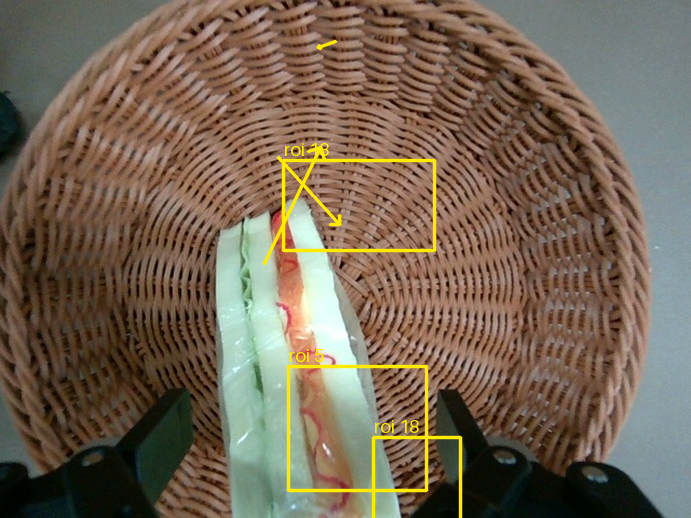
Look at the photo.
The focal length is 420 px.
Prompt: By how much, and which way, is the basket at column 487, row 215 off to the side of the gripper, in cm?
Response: right: 8.7

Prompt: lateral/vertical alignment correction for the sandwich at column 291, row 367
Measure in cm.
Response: left: 0.8 and up: 1.8

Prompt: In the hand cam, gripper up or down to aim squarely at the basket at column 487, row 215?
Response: up

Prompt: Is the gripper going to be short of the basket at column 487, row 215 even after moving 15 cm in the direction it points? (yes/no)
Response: No

